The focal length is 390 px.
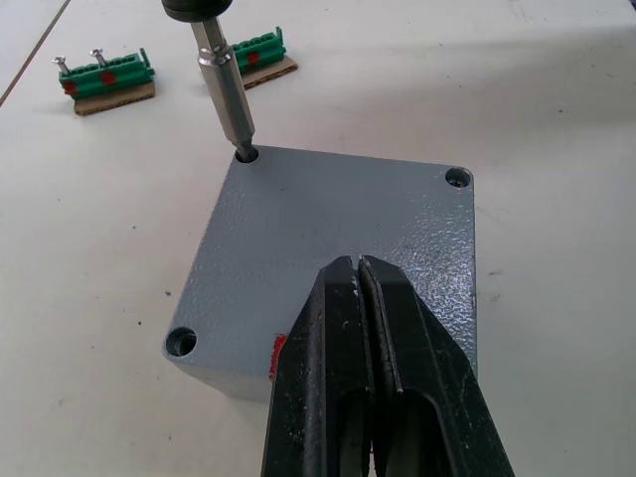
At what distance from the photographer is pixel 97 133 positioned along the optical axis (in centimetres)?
21.5

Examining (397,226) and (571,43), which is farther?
(571,43)

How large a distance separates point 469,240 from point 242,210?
68 mm

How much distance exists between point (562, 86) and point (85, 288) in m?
0.268

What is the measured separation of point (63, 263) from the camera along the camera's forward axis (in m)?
0.172

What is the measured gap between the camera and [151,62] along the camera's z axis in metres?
0.245

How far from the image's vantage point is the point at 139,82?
226 millimetres

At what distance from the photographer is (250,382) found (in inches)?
4.07

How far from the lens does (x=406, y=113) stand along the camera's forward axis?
21.3cm

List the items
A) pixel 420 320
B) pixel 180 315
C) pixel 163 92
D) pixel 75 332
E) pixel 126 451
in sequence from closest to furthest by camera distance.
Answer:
pixel 420 320, pixel 180 315, pixel 126 451, pixel 75 332, pixel 163 92

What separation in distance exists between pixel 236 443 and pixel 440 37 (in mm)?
253

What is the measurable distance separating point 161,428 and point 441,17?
0.283 meters

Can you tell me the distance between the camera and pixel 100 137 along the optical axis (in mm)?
213

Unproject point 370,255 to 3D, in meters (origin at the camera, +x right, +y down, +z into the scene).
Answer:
(0.013, 0.005, 0.102)

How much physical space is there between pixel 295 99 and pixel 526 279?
15.0 cm

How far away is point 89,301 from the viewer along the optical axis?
162mm

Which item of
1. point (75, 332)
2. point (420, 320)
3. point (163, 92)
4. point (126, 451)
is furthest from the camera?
point (163, 92)

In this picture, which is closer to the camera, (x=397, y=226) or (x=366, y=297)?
(x=366, y=297)

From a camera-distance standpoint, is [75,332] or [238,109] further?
[75,332]

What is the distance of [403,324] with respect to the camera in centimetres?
6.7

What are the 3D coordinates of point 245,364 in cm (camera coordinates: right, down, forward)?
(-1.8, 3.2, 9.8)

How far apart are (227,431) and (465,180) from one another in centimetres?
11.6

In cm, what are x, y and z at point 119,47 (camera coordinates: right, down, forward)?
(-13.1, -12.5, 25.4)
